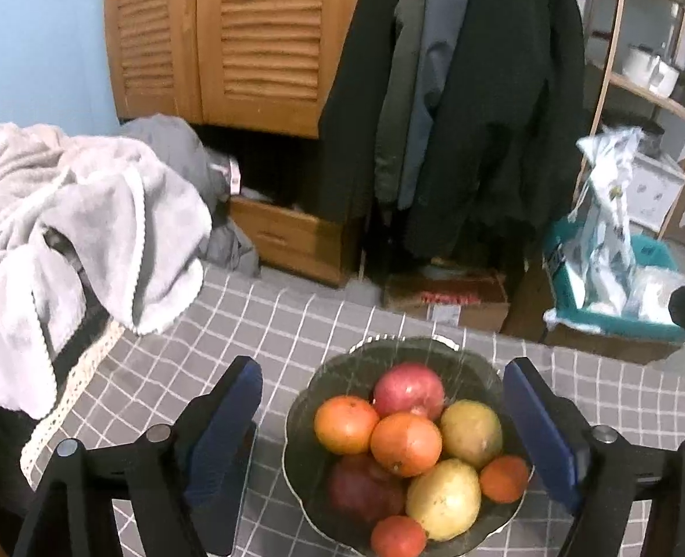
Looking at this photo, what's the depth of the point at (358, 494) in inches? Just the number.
10.3
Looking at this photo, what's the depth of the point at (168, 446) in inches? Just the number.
2.8
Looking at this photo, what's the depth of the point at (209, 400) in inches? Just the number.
3.5
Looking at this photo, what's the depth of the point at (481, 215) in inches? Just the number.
26.0
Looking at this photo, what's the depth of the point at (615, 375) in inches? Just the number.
14.4
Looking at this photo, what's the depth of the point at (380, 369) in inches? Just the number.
16.0
